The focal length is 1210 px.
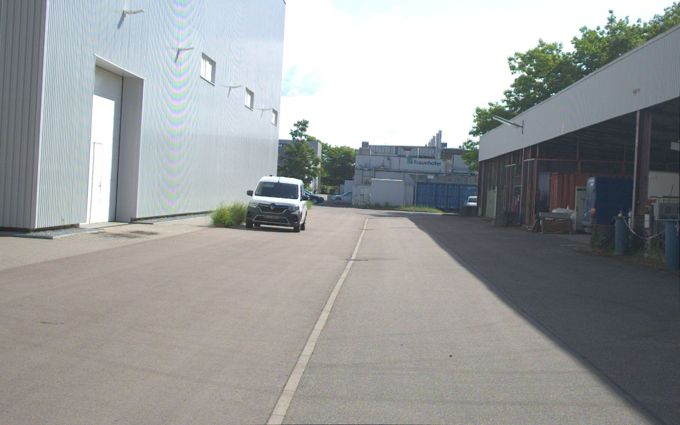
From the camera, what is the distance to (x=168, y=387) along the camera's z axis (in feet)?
30.1

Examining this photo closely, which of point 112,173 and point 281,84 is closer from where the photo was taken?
point 112,173

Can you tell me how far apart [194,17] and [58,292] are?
2987 cm

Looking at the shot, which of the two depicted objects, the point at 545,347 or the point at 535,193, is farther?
the point at 535,193

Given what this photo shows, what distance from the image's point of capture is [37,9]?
86.0ft

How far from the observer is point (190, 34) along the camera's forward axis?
43018 mm

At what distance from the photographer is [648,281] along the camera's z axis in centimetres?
2231

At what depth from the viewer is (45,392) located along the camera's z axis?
8528 mm

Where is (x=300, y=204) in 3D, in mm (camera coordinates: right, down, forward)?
(-1239, -130, 39799)

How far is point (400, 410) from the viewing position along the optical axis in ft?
28.6

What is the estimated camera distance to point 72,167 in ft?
92.4

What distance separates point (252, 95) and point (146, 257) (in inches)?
1606

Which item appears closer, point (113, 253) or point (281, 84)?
point (113, 253)

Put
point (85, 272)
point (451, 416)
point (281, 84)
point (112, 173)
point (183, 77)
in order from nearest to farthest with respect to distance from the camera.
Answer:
point (451, 416), point (85, 272), point (112, 173), point (183, 77), point (281, 84)

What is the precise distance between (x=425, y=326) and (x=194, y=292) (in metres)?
3.84

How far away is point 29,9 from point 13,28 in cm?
54

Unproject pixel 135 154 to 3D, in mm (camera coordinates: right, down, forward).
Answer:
(-6184, -1648, 37186)

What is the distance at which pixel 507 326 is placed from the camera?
14139mm

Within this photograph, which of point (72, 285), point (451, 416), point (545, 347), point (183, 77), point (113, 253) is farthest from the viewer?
point (183, 77)

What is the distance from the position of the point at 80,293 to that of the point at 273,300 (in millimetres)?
2583

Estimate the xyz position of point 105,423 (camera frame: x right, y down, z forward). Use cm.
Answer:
(-148, 136, 774)

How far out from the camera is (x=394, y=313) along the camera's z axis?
1550cm

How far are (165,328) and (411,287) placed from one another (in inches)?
302
